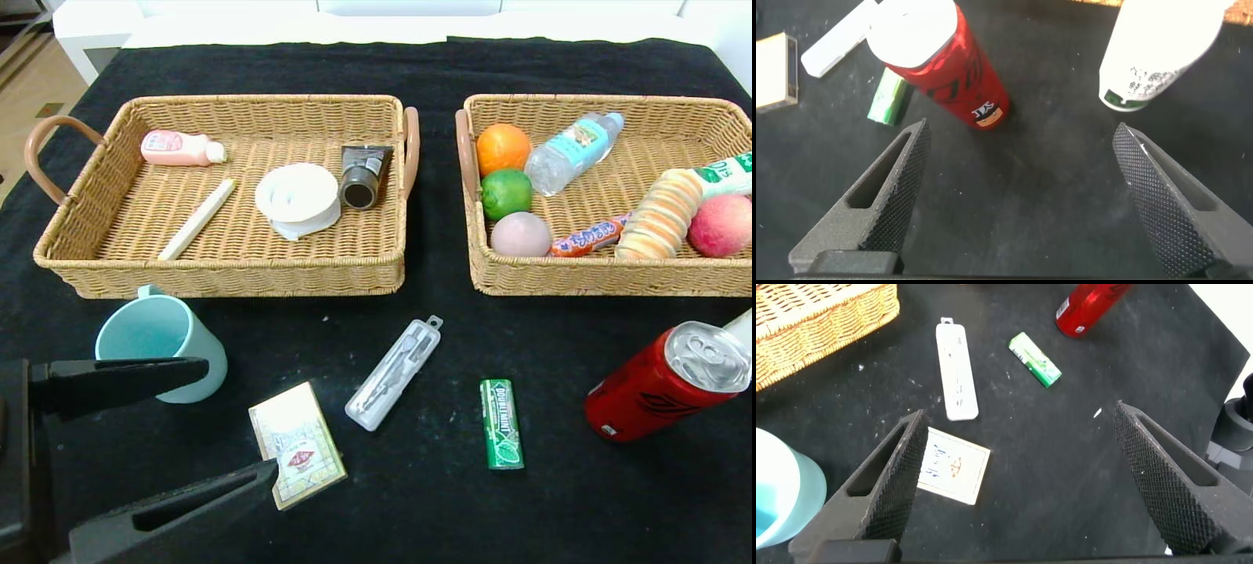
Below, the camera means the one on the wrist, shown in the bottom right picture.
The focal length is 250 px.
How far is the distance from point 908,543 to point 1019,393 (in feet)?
0.712

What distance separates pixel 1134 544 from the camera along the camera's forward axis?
1.086 ft

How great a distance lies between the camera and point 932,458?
257mm

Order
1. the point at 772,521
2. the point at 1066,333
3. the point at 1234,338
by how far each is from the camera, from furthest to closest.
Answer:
the point at 1234,338 > the point at 1066,333 > the point at 772,521

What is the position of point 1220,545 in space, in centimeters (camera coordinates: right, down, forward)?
(5.7, 3.2, 6.4)

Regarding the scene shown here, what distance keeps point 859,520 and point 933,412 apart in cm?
22.9

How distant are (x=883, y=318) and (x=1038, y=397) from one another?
216 millimetres

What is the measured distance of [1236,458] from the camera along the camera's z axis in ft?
1.582

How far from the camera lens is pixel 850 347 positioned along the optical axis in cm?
27.7

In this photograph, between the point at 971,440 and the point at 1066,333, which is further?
the point at 1066,333

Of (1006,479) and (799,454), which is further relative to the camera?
(1006,479)

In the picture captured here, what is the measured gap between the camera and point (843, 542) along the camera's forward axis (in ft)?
0.200

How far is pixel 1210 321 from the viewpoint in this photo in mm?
572

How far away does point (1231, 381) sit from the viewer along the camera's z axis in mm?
529

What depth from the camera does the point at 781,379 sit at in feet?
0.799

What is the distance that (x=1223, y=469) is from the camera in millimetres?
479

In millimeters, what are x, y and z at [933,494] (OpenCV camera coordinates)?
(-69, 75, 262)

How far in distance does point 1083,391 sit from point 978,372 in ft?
0.541

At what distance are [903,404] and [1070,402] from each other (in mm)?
227

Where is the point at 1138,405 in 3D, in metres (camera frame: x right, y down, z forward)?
(0.231, -0.028, 0.412)

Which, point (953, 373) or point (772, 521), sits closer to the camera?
point (772, 521)

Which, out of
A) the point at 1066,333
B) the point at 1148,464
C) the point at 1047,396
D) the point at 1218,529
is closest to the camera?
the point at 1218,529

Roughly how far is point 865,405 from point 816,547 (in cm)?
23.0
